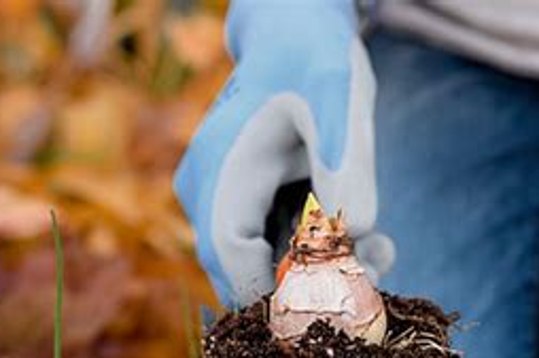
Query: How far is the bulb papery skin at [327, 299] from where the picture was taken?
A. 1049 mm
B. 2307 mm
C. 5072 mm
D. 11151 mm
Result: A
